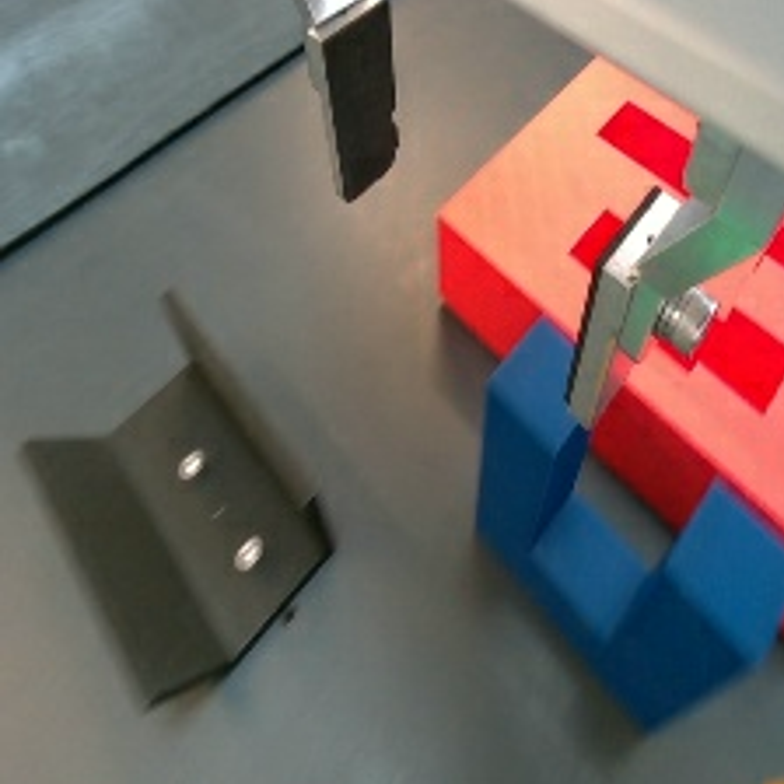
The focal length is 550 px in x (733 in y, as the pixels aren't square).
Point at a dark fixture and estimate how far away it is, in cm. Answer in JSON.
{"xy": [183, 512], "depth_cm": 26.7}
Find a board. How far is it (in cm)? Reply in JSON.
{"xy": [530, 232], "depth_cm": 27.8}
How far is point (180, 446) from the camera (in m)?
0.283
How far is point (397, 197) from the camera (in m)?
0.368
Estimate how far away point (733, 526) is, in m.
0.162
